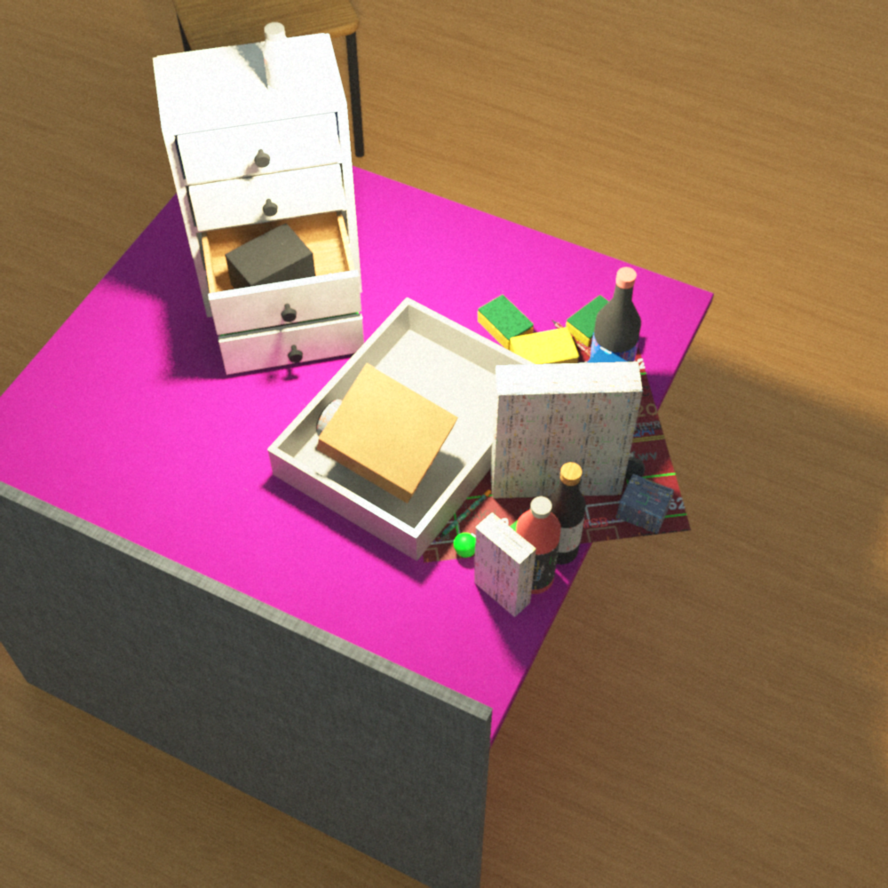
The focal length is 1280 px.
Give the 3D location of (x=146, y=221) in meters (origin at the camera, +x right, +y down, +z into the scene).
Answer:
(-0.828, -0.619, 3.559)

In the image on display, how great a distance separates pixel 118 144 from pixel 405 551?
214.8 cm

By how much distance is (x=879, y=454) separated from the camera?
3.11m

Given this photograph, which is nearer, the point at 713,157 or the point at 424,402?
the point at 424,402

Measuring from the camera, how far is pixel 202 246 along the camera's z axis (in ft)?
7.59

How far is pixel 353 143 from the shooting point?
3.74m

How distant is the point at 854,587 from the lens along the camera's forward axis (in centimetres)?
290.4

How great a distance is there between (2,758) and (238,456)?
3.219 feet

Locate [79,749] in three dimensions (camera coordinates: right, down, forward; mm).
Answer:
(-767, 642, 2692)

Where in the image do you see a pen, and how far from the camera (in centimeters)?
[465,513], 212.6 centimeters

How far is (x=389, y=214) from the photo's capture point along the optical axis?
99.51 inches

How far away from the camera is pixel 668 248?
3497 mm

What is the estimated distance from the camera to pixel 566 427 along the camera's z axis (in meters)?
1.99

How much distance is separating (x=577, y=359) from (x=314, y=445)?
19.33 inches

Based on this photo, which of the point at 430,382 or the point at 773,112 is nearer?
the point at 430,382

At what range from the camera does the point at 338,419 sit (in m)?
2.07

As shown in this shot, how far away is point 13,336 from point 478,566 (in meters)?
1.82

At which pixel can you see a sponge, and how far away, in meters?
[503, 321], 2.324 meters

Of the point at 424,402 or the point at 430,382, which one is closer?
the point at 424,402
